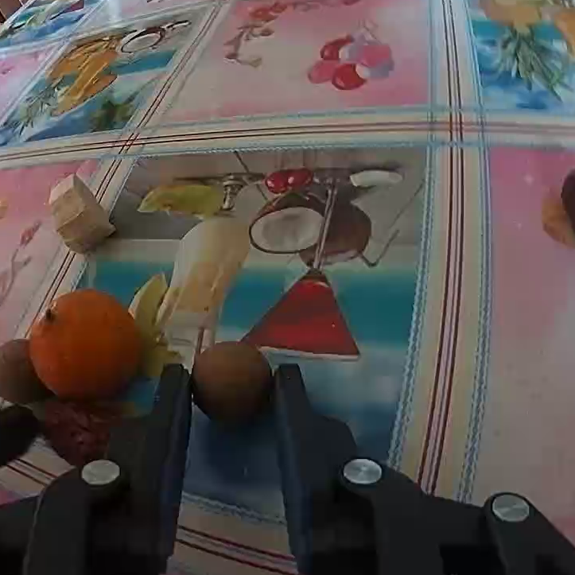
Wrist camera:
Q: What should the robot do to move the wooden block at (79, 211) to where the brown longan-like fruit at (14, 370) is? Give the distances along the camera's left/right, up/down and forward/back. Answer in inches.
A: Left: 0.5 in / down: 2.1 in / back: 1.2 in
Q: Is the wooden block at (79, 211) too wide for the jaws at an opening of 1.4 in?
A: No
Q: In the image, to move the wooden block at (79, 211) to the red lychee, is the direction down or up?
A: Down
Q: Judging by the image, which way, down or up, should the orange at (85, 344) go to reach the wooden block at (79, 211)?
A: Up
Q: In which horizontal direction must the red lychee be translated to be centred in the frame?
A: Right
